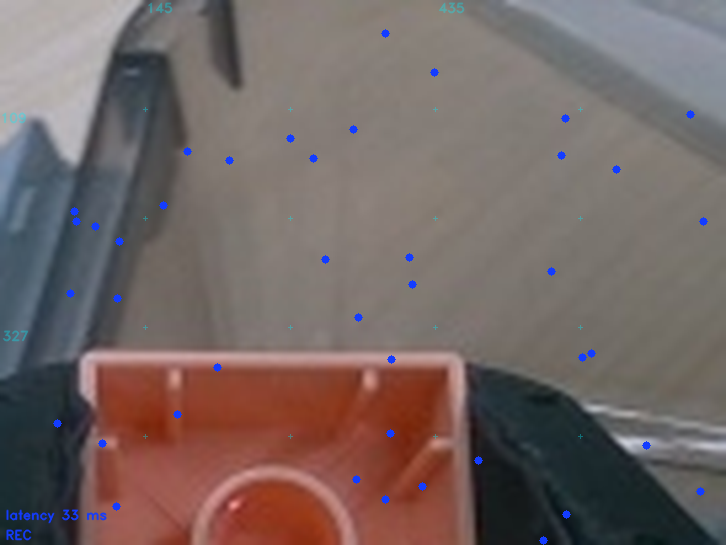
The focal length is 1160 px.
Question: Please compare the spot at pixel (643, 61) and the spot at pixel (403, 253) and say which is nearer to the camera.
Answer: The spot at pixel (643, 61).

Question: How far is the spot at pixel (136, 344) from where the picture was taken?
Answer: 20.4 cm.

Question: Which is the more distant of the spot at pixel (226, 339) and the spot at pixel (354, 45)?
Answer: The spot at pixel (226, 339).

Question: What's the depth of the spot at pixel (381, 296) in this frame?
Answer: 29.7 cm.

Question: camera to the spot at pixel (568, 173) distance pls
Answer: 26.2 cm.

